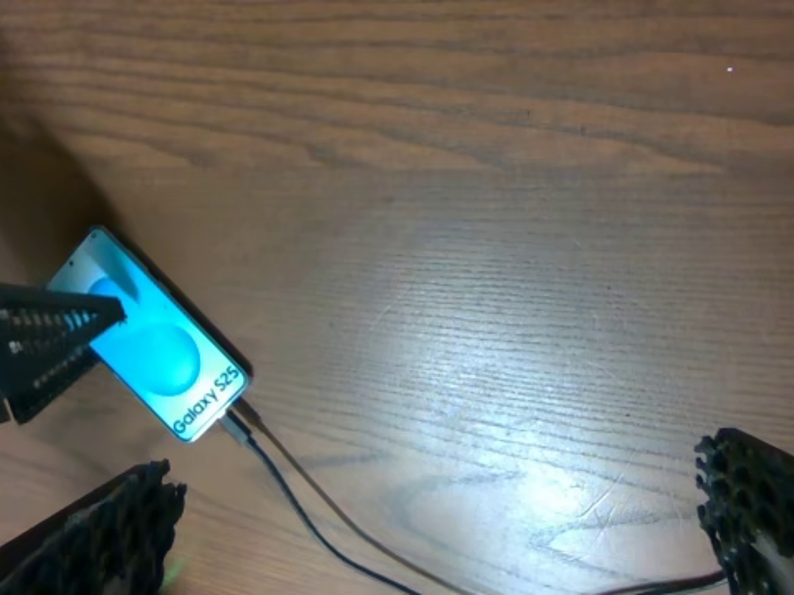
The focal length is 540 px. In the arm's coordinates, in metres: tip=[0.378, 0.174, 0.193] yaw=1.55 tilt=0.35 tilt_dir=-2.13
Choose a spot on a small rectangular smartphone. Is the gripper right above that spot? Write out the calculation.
Small rectangular smartphone: at (159, 349)
Going straight down, the gripper lands at: (533, 270)
Offset right in the picture: about -0.237 m
Offset up in the picture: about -0.067 m
Picture right, in the arm's axes = (cos(yaw), sin(yaw)) = (cos(1.55), sin(1.55)) = (0.021, 1.000)
Picture up, in the arm's axes = (-sin(yaw), cos(yaw)) = (-1.000, 0.021)
Move = offset right * picture right + offset up * picture up = -0.237 * (0.021, 1.000) + (-0.067) * (-1.000, 0.021) = (0.062, -0.238) m
Goal = tip + move = (0.378, 0.174) + (0.062, -0.238) = (0.440, -0.064) m
Distance to move = sqrt(0.062^2 + (-0.238)^2) = 0.246 m
Lined up (within 0.02 m)? 0.246 >= 0.02, so no
